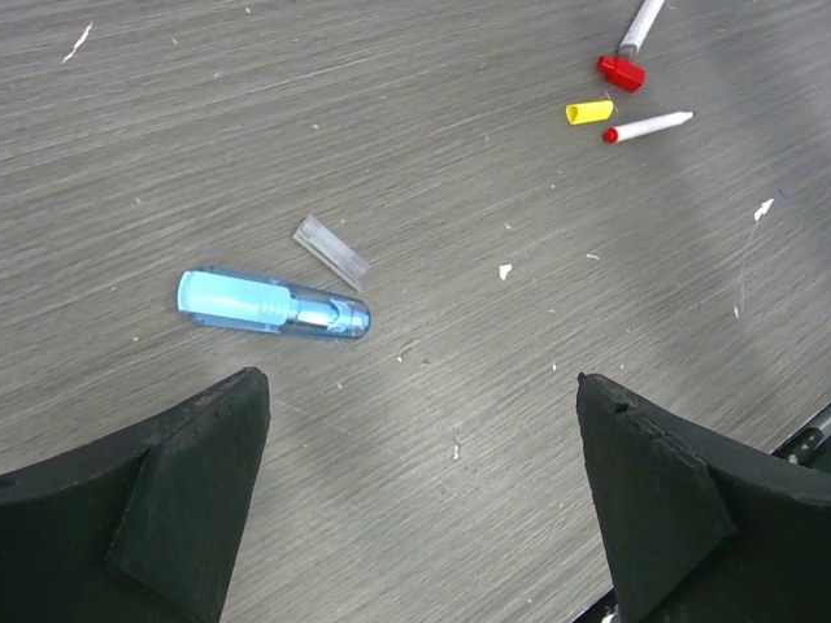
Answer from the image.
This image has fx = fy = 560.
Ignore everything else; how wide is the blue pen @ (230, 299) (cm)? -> 2.6 cm wide.
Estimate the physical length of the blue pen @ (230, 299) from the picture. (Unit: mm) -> Best guess, 89 mm.
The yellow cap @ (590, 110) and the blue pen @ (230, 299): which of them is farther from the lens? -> The yellow cap, I'd say.
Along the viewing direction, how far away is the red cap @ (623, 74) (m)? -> It's roughly 0.371 m from the lens.
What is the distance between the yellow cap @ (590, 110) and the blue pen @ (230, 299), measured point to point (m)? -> They're about 0.253 m apart.
